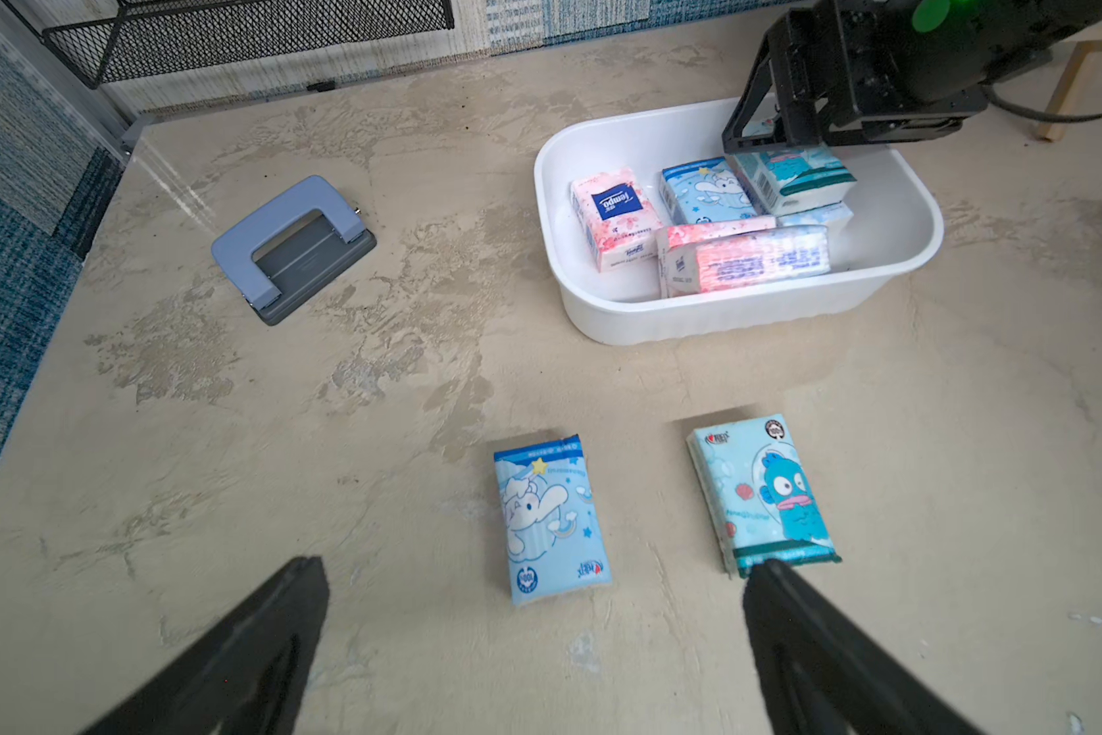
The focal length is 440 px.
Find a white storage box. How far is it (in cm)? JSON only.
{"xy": [890, 239], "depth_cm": 29.0}
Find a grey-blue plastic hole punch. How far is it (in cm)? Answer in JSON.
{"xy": [280, 278], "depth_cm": 34.5}
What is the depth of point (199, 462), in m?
0.289
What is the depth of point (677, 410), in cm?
28.5
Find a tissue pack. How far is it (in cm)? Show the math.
Pixel: (758, 492)
Edges: (710, 513), (808, 482)
Apparent size = √((808 − 710)² + (513 − 482)²) = 103 px
Real size ≈ 5.3 cm
Depth = focal length × real size ÷ apparent size = 440 × 5.3 ÷ 103 = 22.6 cm
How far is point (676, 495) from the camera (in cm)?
26.0
